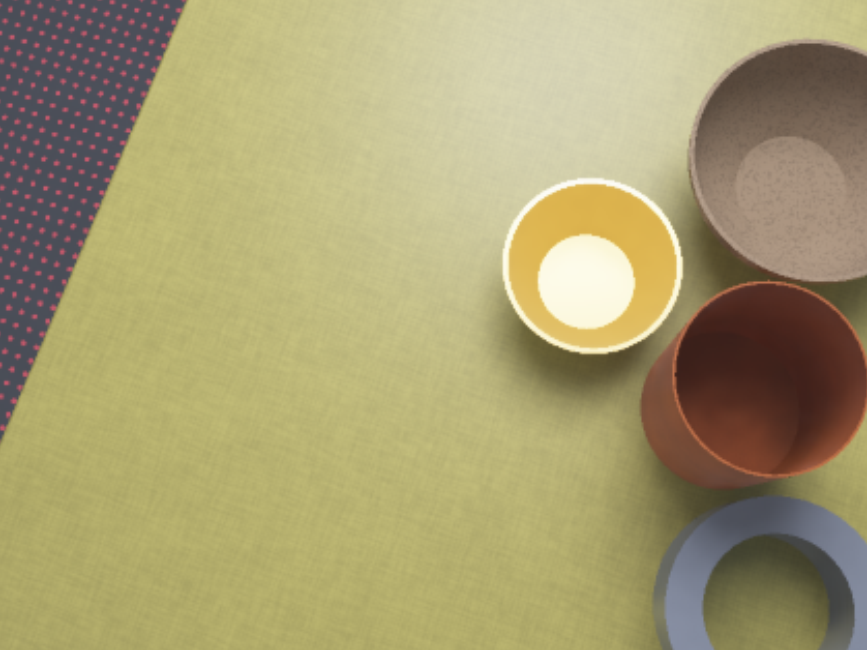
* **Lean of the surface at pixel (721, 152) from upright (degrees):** 42°
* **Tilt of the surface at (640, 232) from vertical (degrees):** 24°
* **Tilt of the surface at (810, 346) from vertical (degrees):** 0°
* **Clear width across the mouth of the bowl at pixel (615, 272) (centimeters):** 9.0 cm
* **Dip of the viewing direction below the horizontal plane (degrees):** 79°
